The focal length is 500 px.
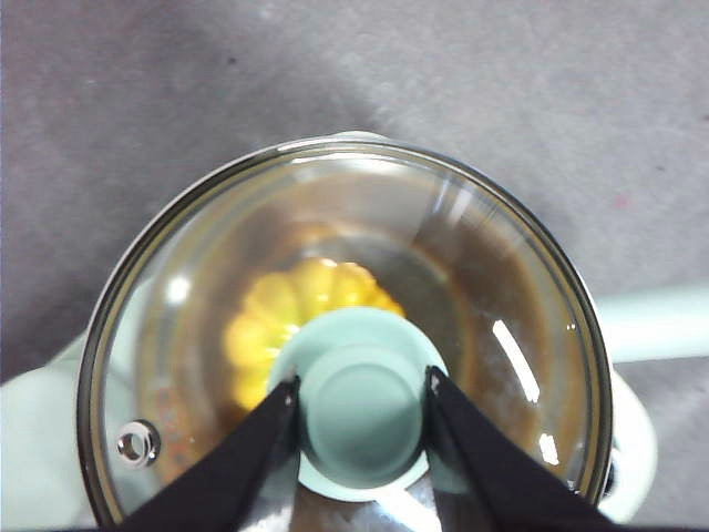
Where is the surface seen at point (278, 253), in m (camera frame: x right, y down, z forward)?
(-0.027, -0.004, 0.163)

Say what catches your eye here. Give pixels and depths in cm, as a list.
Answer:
- yellow-orange pumpkin (289, 311): 16.5 cm

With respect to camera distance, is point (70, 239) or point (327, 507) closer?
point (327, 507)

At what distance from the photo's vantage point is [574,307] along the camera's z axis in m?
0.157

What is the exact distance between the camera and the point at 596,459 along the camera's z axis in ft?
0.492

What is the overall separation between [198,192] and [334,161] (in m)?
0.042

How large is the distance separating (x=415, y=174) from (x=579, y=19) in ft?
0.896

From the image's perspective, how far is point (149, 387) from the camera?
0.499 ft

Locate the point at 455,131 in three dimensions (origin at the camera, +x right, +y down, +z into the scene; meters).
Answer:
(0.061, -0.090, 0.333)

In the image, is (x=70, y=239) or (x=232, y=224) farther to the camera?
(x=70, y=239)

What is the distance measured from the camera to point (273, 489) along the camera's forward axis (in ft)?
0.310

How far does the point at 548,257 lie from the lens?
0.158 meters

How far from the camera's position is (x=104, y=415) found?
0.147 meters

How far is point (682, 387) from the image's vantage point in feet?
1.086

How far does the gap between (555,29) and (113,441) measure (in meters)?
0.358

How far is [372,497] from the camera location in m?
0.139

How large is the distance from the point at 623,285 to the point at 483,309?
8.61 inches

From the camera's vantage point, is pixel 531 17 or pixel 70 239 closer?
pixel 70 239
